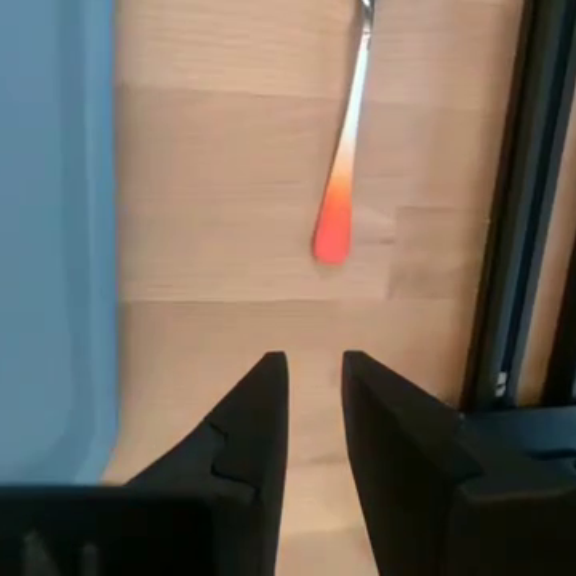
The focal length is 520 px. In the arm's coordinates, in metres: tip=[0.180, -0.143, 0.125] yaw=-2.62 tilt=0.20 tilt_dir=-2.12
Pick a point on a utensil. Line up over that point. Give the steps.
Utensil: at (336, 202)
Going straight down, the gripper lands at: (240, 249)
Gap right in the picture ≈ 0.046 m
Gap up in the picture ≈ 0.022 m
Picture right, in the arm's axes = (cos(yaw), sin(yaw)) = (cos(-2.62), sin(-2.62)) = (-0.867, -0.498)
Picture up, in the arm's axes = (-sin(yaw), cos(yaw)) = (0.498, -0.867)
Move = gap right × picture right + gap up × picture up = 0.046 × (-0.867, -0.498) + 0.022 × (0.498, -0.867) = (-0.029, -0.042) m
Goal = tip + move = (0.180, -0.143) + (-0.029, -0.042) = (0.151, -0.185) m
Distance to move = √((-0.029)² + (-0.042)²) = 0.051 m
Lined up already (within 0.02 m)? 0.051 ≥ 0.02, so no
